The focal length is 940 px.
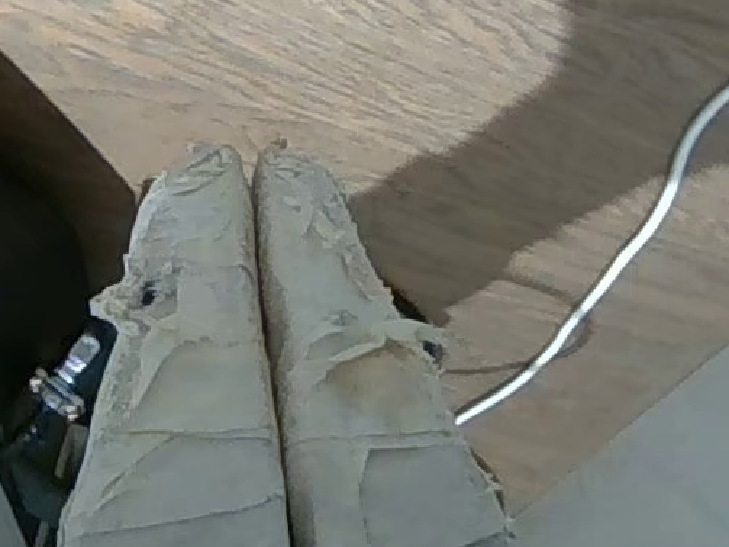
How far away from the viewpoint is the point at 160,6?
51.4 cm

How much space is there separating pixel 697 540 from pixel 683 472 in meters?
0.05

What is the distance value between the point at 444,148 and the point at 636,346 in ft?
0.80

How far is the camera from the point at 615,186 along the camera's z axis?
0.62 m

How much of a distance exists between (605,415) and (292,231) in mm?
731

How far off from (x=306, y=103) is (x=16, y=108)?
0.19 metres

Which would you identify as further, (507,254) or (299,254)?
(507,254)

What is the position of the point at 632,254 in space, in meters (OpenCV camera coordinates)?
(0.171, -0.013, 0.666)

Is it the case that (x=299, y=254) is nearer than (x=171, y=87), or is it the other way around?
(x=299, y=254)

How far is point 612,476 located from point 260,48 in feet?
1.58

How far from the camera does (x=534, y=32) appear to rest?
532mm

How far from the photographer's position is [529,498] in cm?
91.7

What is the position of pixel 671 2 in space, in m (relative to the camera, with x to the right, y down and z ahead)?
(0.154, -0.140, 0.518)

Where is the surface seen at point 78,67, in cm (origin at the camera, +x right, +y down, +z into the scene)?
(-17.3, -12.5, 54.6)

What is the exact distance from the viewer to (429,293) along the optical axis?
70.3cm

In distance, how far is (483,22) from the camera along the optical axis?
1.727 feet

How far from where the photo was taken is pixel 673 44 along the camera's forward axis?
0.54 metres

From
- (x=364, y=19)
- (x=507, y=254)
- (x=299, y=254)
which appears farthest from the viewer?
(x=507, y=254)

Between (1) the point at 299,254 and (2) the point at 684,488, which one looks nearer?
(1) the point at 299,254

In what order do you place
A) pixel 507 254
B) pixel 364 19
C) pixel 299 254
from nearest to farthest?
pixel 299 254 < pixel 364 19 < pixel 507 254

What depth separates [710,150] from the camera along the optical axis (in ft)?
1.95

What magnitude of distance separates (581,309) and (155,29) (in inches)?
14.37

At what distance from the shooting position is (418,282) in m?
0.69
